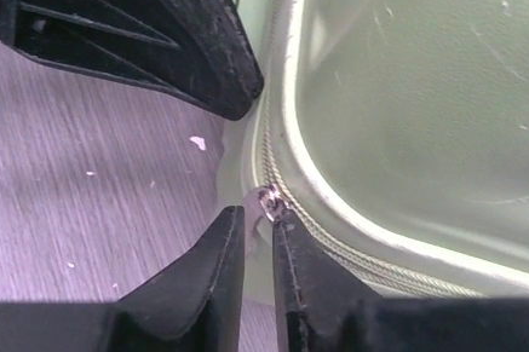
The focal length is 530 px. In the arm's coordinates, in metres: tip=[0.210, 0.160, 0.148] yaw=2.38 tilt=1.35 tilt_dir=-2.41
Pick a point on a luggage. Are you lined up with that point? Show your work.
Luggage: pixel (512, 131)
Where the gripper would land if lowered vertically: (248, 227)
Gap right in the image ≈ 0.037 m
Gap up in the image ≈ 0.002 m
Image right, in the arm's axes = (cos(yaw), sin(yaw)) = (cos(2.38), sin(2.38)) = (-0.724, 0.690)
Image up, in the arm's axes = (-sin(yaw), cos(yaw)) = (-0.690, -0.724)
Move = gap right × image right + gap up × image up = 0.037 × (-0.724, 0.690) + 0.002 × (-0.690, -0.724) = (-0.028, 0.024) m
Target = tip + move = (0.210, 0.160) + (-0.028, 0.024) = (0.182, 0.184) m
Length of the move = √((-0.028)² + 0.024²) = 0.037 m
Lined up (within 0.02 m)? 0.037 ≥ 0.02, so no
